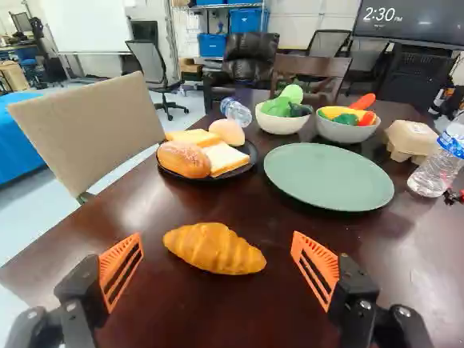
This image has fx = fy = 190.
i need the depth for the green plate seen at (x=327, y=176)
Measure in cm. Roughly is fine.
43 centimetres.
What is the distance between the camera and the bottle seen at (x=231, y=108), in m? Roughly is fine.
0.65 metres.
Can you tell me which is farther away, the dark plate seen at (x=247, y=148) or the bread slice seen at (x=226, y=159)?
The dark plate.
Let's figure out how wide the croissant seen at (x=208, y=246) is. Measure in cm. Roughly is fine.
7 centimetres.
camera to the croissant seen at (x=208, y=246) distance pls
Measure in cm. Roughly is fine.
24 centimetres.
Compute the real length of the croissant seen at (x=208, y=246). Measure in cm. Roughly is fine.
14 centimetres.
